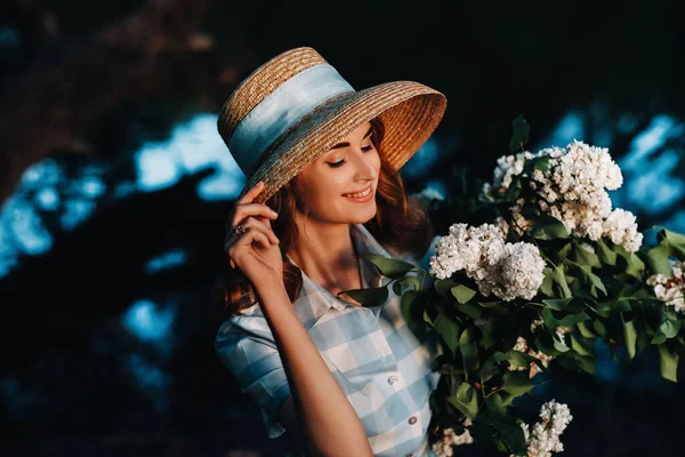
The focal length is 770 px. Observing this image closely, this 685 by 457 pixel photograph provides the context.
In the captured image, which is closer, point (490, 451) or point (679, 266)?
point (679, 266)

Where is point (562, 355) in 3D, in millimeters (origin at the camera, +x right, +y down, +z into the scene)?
(455, 263, 1586)

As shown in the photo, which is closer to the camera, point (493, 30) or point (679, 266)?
point (679, 266)

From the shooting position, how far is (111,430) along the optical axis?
3293 mm

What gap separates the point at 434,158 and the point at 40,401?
1970mm

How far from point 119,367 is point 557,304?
2419 mm

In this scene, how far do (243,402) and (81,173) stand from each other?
3.96ft

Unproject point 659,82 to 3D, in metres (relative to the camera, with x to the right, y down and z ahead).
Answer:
(1.16, -0.53, 2.80)

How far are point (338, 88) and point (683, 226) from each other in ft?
6.12

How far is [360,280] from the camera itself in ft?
5.88

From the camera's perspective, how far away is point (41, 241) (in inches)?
123

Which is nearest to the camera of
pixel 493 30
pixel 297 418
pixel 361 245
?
pixel 297 418

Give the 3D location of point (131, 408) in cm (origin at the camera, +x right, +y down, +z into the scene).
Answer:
(-93, 79, 337)

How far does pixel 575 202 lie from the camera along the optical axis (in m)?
1.52

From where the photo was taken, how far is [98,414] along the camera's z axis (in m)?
3.34

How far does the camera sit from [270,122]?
1.57m

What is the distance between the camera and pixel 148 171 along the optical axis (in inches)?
124

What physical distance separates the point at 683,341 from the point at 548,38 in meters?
1.55

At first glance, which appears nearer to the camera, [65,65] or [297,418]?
[297,418]

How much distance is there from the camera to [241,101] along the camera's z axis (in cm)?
158

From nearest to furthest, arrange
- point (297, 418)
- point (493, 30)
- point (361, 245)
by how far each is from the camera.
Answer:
1. point (297, 418)
2. point (361, 245)
3. point (493, 30)

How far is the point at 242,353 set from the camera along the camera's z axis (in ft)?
5.24

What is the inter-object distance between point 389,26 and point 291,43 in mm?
408
